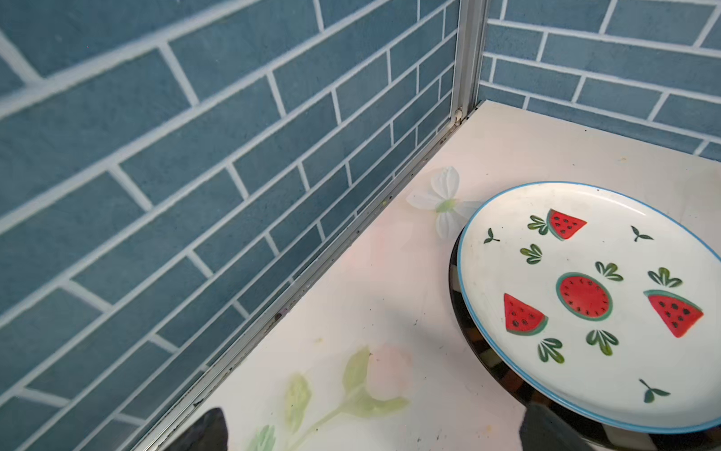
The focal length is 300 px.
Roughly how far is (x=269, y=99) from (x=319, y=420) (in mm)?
261

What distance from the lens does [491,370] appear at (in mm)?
216

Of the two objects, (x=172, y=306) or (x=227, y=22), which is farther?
(x=172, y=306)

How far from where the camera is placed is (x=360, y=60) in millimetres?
350

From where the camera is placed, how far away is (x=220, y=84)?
0.246m

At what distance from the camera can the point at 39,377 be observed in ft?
0.731

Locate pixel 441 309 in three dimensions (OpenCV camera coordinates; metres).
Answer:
(0.077, 0.075, 0.277)

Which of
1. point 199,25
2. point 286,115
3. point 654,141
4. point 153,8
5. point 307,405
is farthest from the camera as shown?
point 654,141

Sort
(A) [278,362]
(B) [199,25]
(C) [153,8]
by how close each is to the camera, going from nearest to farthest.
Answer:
(C) [153,8] < (B) [199,25] < (A) [278,362]

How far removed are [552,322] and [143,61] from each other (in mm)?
334

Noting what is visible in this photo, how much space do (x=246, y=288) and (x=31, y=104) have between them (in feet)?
0.707

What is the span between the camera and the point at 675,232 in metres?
0.249

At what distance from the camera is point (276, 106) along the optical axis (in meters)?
0.290

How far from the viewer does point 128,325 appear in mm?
261

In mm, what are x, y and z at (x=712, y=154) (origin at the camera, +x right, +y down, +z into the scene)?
(434, -81, 359)

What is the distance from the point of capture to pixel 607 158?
0.364 m

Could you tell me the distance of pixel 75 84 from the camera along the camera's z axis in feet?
0.612

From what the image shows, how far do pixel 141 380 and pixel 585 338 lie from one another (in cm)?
38.7

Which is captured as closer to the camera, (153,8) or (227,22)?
(153,8)

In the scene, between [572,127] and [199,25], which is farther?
[572,127]

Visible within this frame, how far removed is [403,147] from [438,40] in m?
0.144

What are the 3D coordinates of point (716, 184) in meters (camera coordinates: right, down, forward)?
(0.393, -0.042, 0.319)

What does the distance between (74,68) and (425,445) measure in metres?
0.317
